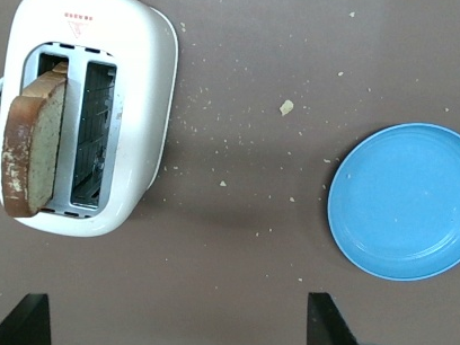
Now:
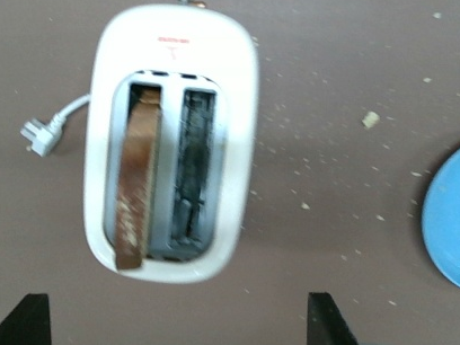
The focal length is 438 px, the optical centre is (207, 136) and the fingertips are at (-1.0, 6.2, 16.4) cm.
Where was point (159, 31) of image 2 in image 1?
[66, 7]
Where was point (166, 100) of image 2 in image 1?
[71, 71]
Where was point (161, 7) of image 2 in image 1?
out of view
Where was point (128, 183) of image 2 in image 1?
[14, 136]
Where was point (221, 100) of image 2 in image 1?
[119, 73]
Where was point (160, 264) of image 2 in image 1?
[58, 217]
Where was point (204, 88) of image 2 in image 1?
[106, 62]
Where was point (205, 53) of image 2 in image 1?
[107, 30]
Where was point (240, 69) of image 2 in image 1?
[139, 47]
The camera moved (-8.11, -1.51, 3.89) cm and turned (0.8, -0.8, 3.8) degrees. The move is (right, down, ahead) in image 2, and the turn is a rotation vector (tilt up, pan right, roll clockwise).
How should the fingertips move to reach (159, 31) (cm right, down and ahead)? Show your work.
Match in image 1: (66, 7)
Lens distortion: small
Corrected for the turn = (66, 7) rotated by (-0.8, 0.8, -3.8) degrees = (65, 24)
Parallax in x = 65 − 159 = -94 px
Pixels from centre = 65 − 207 = -142 px
Depth = (focal length × move right − pixels from centre × move ahead) / parallax = (438 × (-8.11) − (-142) × 3.89) / (-94) = (-3552.18 − (-552.38)) / (-94) = -2999.8 / (-94) = 31.9 cm
Right of the camera = (x − centre x) × depth / focal length = (159 − 207) × 31.9 / 438 = -3.5 cm
Down from the camera = (y − centre y) × depth / focal length = (31 − 136) × 31.9 / 438 = -7.6 cm
Offset = (right, down, depth) − fingertips = (-3.5, -7.6, 31.9) − (-1.0, 6.2, 16.4) = (-2.5, -13.8, 15.5) cm
Would the fingertips close on that exact spot? no
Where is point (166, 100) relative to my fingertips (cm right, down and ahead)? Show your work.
Match in image 1: (71, 71)
Lens distortion: small
Corrected for the turn = (71, 71) rotated by (-0.8, 0.8, -3.8) degrees = (74, 86)
Parallax in x = 74 − 166 = -92 px
Pixels from centre = 74 − 207 = -133 px
Depth = (focal length × move right − pixels from centre × move ahead) / parallax = (438 × (-8.11) − (-133) × 3.89) / (-92) = (-3552.18 − (-517.37)) / (-92) = -3034.81 / (-92) = 33.0 cm
Right of the camera = (x − centre x) × depth / focal length = (166 − 207) × 33.0 / 438 = -3.1 cm
Down from the camera = (y − centre y) × depth / focal length = (100 − 136) × 33.0 / 438 = -2.7 cm
Offset = (right, down, depth) − fingertips = (-3.1, -2.7, 33.0) − (-1.0, 6.2, 16.4) = (-2.1, -8.9, 16.6) cm
Would the fingertips close on that exact spot? no
